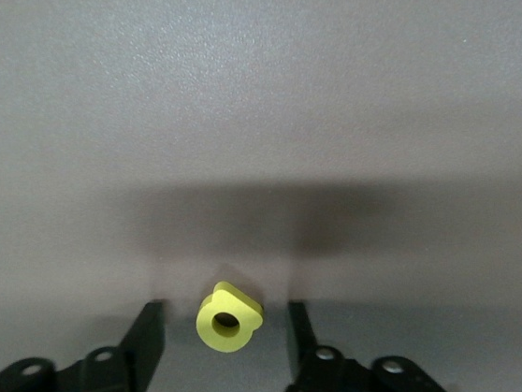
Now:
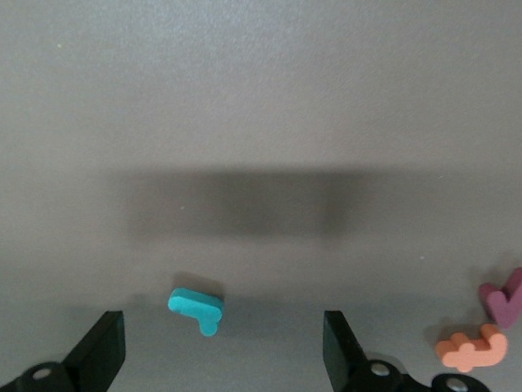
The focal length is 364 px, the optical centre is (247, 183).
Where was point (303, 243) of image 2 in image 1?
[218, 387]
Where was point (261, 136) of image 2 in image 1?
[164, 288]
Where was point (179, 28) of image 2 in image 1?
[75, 194]
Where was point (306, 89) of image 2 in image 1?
[203, 242]
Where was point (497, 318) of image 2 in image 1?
out of view
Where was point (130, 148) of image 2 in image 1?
[39, 305]
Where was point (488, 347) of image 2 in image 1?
out of view
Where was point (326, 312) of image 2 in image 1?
on the gripper
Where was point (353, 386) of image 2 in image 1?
on the gripper
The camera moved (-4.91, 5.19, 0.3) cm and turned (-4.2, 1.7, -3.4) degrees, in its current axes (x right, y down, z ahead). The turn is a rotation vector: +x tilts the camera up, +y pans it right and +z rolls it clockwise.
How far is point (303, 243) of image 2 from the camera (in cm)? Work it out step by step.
Same point in image 1: (218, 387)
Lens distortion: small
Without the rotation = (218, 387) rotated by (4.2, -1.7, 3.4) degrees = (197, 352)
Shift in y = 352 − 243 = 109 px
Pixels from centre = 352 − 183 = 169 px
Depth = (focal length × move down − pixels from centre × move ahead) / shift = (364 × 5.19 − 169 × 0.3) / 109 = (1889.16 − 50.7) / 109 = 1838.46 / 109 = 16.9 cm
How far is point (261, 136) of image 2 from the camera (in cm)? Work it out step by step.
Same point in image 1: (164, 288)
Lens distortion: small
Without the rotation = (164, 288) rotated by (4.2, -1.7, 3.4) degrees = (149, 255)
Shift in y = 255 − 136 = 119 px
Pixels from centre = 255 − 183 = 72 px
Depth = (focal length × move down − pixels from centre × move ahead) / shift = (364 × 5.19 − 72 × 0.3) / 119 = (1889.16 − 21.6) / 119 = 1867.56 / 119 = 15.7 cm
